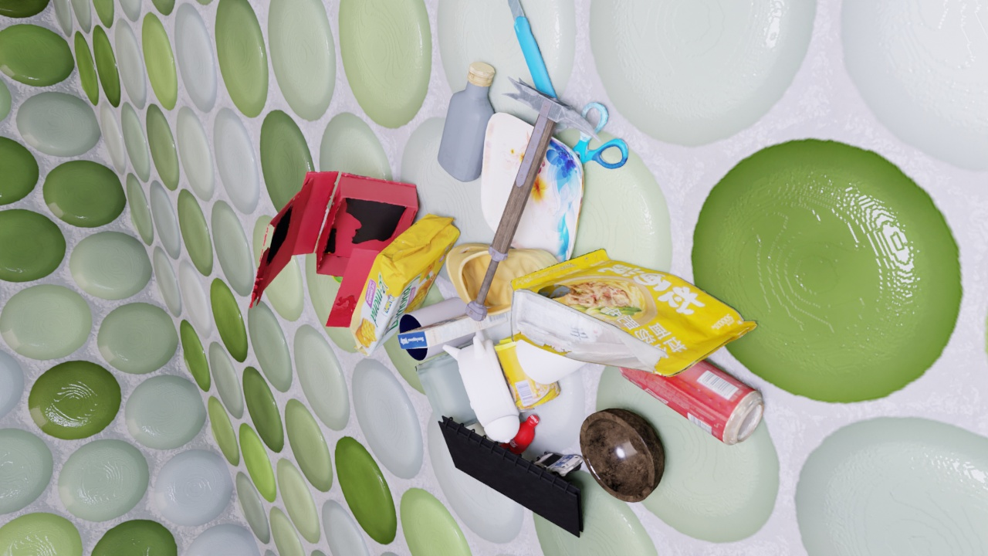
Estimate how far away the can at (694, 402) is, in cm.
80.4
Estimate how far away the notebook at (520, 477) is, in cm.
105.5
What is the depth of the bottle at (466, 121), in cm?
98.8
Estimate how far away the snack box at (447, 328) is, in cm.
106.2
